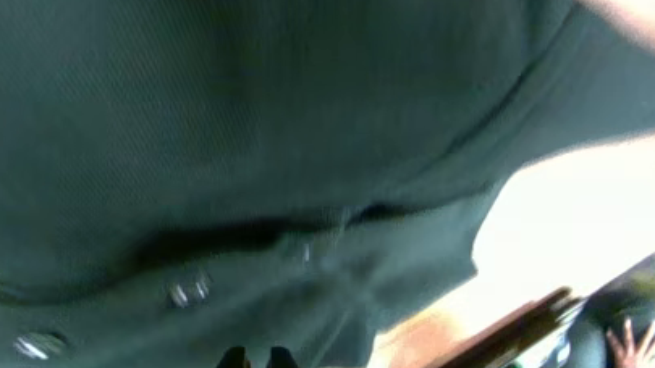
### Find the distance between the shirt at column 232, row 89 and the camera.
117 millimeters

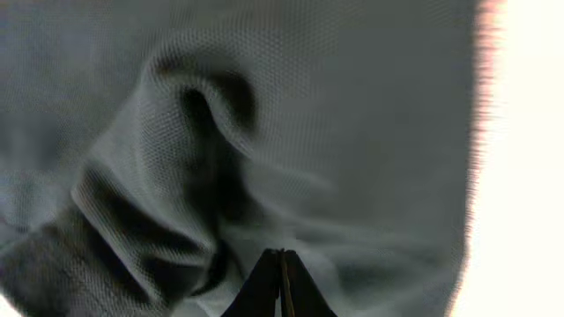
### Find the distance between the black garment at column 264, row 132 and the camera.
105 millimeters

